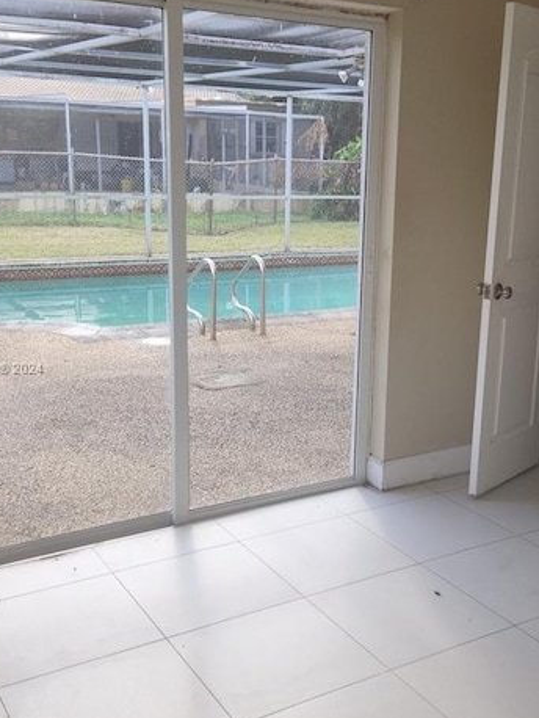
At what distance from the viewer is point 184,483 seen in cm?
326

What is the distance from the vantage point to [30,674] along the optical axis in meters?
2.35

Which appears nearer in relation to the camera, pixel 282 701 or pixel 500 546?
pixel 282 701

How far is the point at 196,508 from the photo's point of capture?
3332 millimetres

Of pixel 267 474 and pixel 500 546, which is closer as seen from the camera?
pixel 500 546

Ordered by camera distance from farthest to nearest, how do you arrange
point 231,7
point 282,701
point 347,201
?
point 347,201 → point 231,7 → point 282,701

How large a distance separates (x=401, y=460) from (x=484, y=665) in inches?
53.9

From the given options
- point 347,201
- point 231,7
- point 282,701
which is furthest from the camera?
point 347,201

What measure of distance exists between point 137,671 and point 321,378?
10.5ft

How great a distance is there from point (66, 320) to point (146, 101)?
2855mm

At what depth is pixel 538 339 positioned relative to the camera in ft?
12.0

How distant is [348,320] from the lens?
6.10 meters

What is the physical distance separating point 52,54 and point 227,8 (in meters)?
0.66

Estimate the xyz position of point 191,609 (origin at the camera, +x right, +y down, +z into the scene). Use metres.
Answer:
(-0.25, 0.81, 2.67)

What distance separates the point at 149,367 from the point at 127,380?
0.21 meters

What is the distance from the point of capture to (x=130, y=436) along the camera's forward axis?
14.2 feet

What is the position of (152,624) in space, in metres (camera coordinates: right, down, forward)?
(-0.36, 0.83, 2.58)

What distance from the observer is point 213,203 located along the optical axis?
337 centimetres

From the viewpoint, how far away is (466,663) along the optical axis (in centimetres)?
235

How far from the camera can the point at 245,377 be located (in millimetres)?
5263

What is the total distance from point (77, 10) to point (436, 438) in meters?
2.27

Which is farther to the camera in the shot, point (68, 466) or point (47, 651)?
point (68, 466)

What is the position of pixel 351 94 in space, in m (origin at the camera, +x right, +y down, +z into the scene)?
(0.35, -1.10, 3.40)
